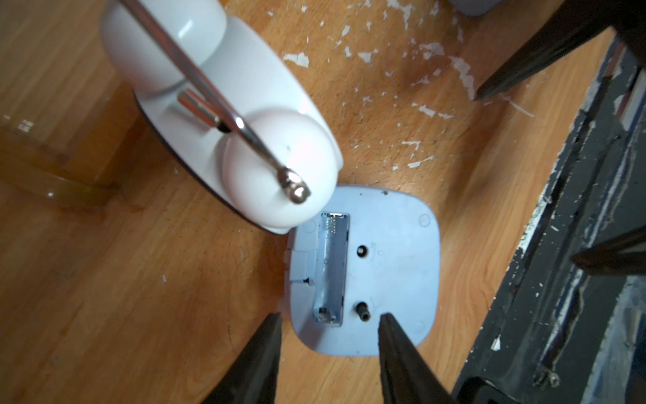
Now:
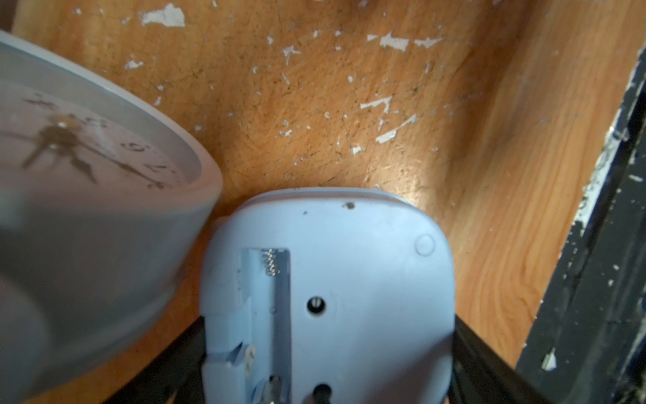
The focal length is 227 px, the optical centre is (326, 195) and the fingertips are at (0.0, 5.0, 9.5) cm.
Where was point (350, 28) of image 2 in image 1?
[403, 96]
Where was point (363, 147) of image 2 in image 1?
[399, 167]
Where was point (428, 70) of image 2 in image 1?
[444, 132]
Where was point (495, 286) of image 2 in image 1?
[467, 279]
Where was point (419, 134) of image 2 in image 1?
[433, 168]
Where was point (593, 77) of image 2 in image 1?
[533, 160]
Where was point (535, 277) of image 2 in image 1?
[492, 279]
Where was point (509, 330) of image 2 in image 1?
[473, 313]
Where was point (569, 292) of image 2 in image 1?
[511, 296]
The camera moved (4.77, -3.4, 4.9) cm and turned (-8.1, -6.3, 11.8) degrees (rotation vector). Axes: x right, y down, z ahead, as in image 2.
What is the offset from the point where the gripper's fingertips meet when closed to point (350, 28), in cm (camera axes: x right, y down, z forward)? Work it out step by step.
Match in image 1: (403, 96)
Lens distortion: small
Corrected for the turn = (403, 96) rotated by (8.1, 6.3, -11.8) degrees = (411, 31)
Parallax in x = 411 - 350 = 61 px
Pixels from centre = 411 - 326 = 85 px
Depth = (focal length · move right - pixels from centre · move ahead) / parallax = (227 · 4.77 - 85 · 4.9) / 61 = (1082.79 - 416.5) / 61 = 666.29 / 61 = 10.9 cm
Right of the camera ≈ 1.2 cm
Down from the camera ≈ -7.5 cm
Offset = (right, down, depth) - fingertips = (1.2, -7.5, 10.9) - (0.0, 5.0, 9.5) = (1.2, -12.5, 1.4) cm
Between the fingers? no
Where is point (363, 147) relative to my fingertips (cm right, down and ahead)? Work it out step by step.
Match in image 1: (399, 167)
Lens distortion: small
Corrected for the turn = (399, 167) rotated by (8.1, 6.3, -11.8) degrees = (419, 114)
Parallax in x = 419 - 363 = 56 px
Pixels from centre = 419 - 326 = 93 px
Depth = (focal length · move right - pixels from centre · move ahead) / parallax = (227 · 4.77 - 93 · 4.9) / 56 = (1082.79 - 455.7) / 56 = 627.09 / 56 = 11.2 cm
Right of the camera = (x - centre x) · depth / focal length = (363 - 326) · 11.2 / 227 = 1.8 cm
Down from the camera = (y - centre y) · depth / focal length = (147 - 195) · 11.2 / 227 = -2.4 cm
Offset = (right, down, depth) - fingertips = (1.8, -2.4, 11.2) - (0.0, 5.0, 9.5) = (1.8, -7.4, 1.7) cm
Between the fingers? no
